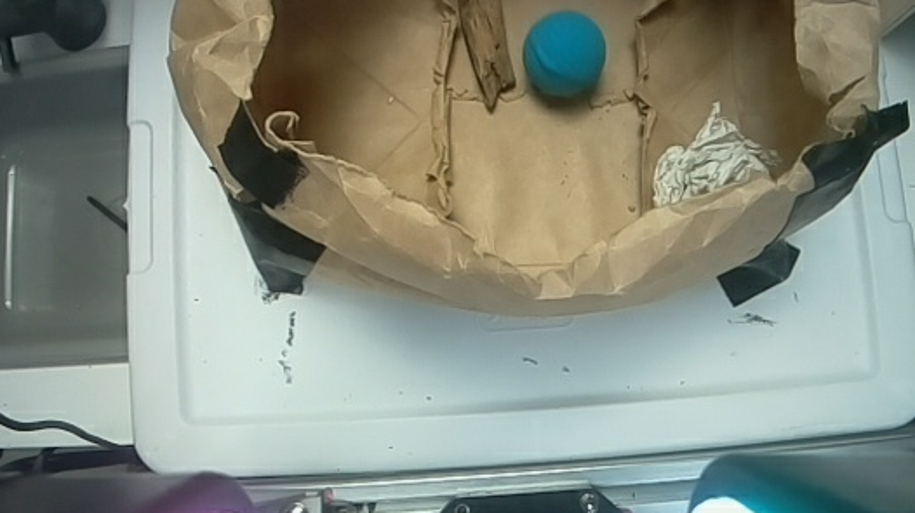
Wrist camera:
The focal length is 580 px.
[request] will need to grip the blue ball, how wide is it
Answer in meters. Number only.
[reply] 0.04
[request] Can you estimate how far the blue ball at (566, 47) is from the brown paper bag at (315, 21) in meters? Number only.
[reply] 0.14
